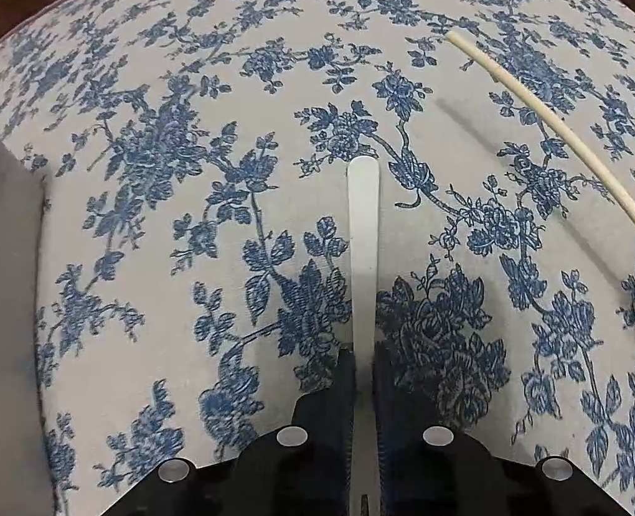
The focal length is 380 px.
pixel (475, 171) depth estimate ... 16.3 centimetres
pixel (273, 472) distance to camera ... 6.8 centimetres
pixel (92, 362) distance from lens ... 14.4 centimetres
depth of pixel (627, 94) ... 18.3 centimetres
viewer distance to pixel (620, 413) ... 10.7 centimetres
